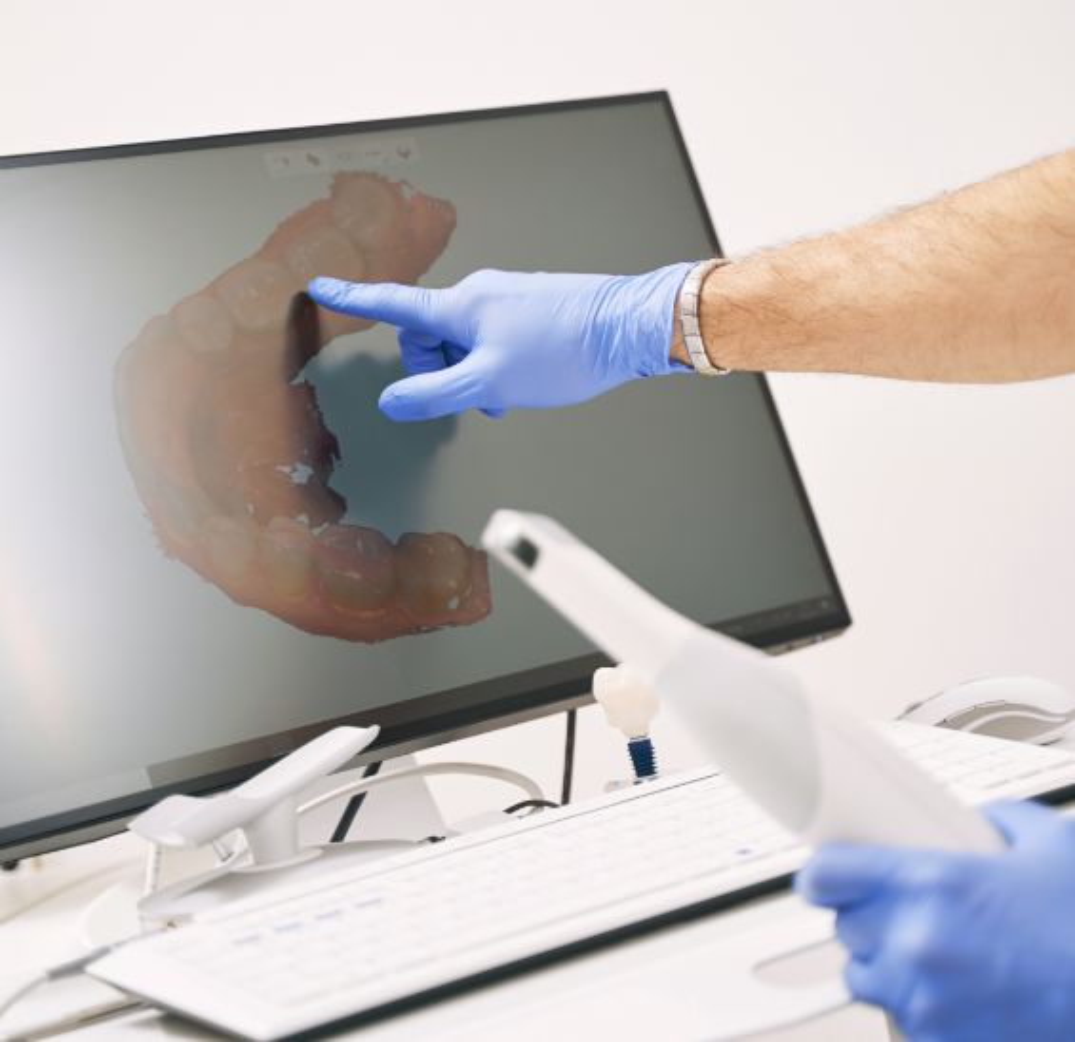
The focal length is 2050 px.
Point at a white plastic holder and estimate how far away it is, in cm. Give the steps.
Pixel: (255, 805)
Edges: (160, 845), (377, 733)
Apparent size = √((377 − 160)² + (845 − 733)²) = 244 px
Actual size ≈ 11.2 cm
Distance from the camera = focal length × actual size / apparent size = 2050 × 11.2 / 244 = 94.1 cm
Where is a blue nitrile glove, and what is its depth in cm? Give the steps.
Pixel: (516, 339)
Edges: (322, 305), (668, 331)
Apparent size = √((668 − 322)² + (331 − 305)²) = 347 px
Actual size ≈ 18.8 cm
Distance from the camera = focal length × actual size / apparent size = 2050 × 18.8 / 347 = 111.1 cm
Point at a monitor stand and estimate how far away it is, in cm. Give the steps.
Pixel: (318, 826)
Edges: (78, 928), (432, 799)
Apparent size = √((432 − 78)² + (928 − 799)²) = 377 px
Actual size ≈ 19.7 cm
Distance from the camera = focal length × actual size / apparent size = 2050 × 19.7 / 377 = 107.1 cm
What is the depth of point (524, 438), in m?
1.090
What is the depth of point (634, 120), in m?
1.154
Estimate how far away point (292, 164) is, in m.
1.074
